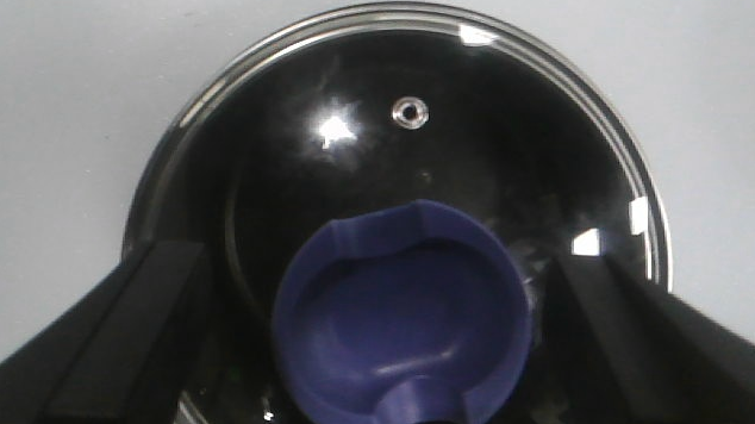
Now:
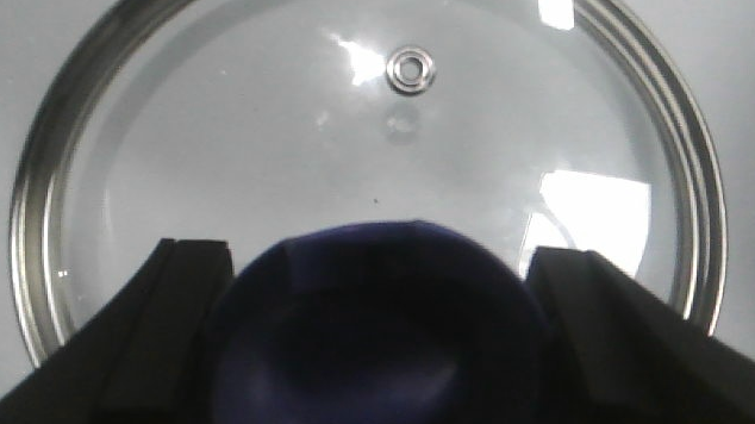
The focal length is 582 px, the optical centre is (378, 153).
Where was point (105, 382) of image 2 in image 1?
on the gripper
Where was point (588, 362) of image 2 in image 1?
on the gripper
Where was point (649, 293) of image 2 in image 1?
on the gripper
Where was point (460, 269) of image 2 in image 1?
on the gripper
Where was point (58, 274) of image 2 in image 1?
out of view
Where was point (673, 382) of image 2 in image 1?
on the gripper
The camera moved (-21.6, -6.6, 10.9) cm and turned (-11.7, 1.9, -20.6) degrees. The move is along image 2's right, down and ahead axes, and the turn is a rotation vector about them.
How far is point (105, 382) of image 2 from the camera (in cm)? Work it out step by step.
In image 1: it moves with the camera, so can't triangulate
Estimated depth ≈ 7.4 cm
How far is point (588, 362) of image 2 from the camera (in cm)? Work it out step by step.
In image 1: it moves with the camera, so can't triangulate
Estimated depth ≈ 8.2 cm
